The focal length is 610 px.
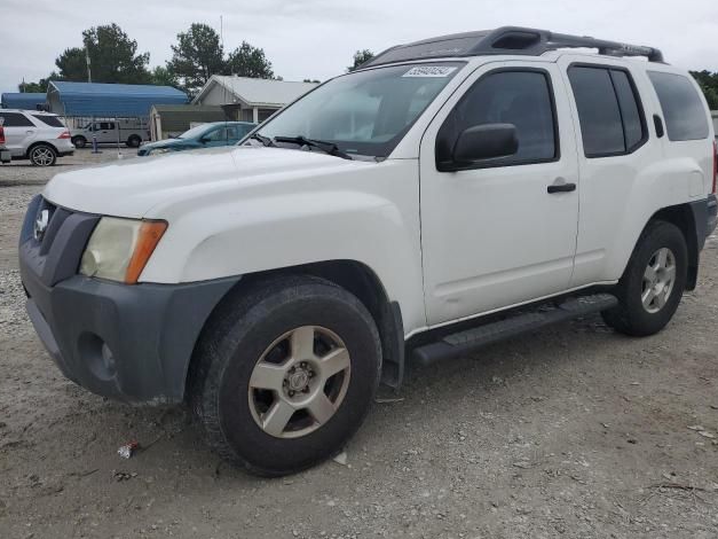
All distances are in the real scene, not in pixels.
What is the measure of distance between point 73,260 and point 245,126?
1451 centimetres

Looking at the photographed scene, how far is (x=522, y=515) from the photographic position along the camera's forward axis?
2.42 meters

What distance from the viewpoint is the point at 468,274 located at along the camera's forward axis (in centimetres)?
307

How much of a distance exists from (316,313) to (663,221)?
9.52 feet

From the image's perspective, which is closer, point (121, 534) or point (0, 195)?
point (121, 534)

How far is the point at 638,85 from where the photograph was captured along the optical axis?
4.01 meters

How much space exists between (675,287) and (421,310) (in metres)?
2.47

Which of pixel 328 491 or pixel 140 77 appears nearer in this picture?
pixel 328 491

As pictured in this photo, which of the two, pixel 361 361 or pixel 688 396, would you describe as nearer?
pixel 361 361

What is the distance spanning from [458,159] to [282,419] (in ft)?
4.67

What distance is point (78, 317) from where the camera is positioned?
2273 mm

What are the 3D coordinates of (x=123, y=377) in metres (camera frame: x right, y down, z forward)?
(-0.88, 0.40, 2.26)

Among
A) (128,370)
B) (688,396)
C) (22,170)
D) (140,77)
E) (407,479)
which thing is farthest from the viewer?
(140,77)

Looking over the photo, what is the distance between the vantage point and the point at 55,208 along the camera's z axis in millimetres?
2718

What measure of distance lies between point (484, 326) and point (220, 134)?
43.0 feet

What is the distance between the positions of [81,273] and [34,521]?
3.27 feet

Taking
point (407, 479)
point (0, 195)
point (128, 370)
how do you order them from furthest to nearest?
point (0, 195) → point (407, 479) → point (128, 370)

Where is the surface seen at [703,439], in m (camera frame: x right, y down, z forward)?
(1.70, 0.84, 3.01)

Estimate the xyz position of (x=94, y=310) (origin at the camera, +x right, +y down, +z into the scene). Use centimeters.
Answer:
(-96, 15, 221)

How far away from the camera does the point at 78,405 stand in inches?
131

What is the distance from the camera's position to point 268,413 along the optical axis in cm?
253

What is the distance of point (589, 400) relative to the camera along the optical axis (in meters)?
3.43

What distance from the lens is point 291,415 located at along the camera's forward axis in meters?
2.57
